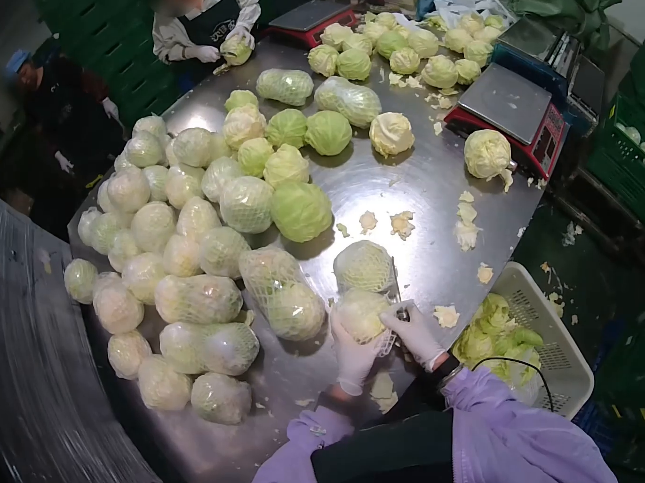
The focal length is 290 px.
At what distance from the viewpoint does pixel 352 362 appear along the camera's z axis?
45.6 cm

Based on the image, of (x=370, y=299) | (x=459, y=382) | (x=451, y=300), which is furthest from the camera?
(x=451, y=300)

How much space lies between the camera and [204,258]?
22.72 inches

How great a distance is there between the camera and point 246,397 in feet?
1.652

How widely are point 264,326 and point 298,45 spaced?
1016 millimetres

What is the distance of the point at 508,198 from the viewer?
1.978ft

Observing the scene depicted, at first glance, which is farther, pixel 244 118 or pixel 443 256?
pixel 244 118

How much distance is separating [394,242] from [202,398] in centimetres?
52.1

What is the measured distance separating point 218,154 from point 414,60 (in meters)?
0.674

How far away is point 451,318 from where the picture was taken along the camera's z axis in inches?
21.01

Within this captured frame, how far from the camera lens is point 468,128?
0.683 metres

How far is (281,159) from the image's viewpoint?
0.636m

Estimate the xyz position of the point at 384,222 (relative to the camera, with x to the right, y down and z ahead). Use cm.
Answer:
(14.1, -4.2, 64.5)

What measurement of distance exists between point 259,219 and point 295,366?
12.79 inches

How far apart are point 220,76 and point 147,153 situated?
1.787ft

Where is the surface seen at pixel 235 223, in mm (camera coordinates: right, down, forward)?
(-195, -39, 624)

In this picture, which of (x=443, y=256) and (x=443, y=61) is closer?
(x=443, y=256)

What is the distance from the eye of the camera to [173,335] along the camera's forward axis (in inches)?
20.64

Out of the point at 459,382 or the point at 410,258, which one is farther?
the point at 410,258

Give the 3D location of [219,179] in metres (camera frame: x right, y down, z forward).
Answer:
(-0.251, -0.146, 0.657)

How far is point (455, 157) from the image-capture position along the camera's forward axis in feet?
2.211

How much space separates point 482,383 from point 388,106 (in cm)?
78.5

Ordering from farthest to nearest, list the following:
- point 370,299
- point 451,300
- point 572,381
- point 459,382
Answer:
point 572,381 → point 451,300 → point 370,299 → point 459,382
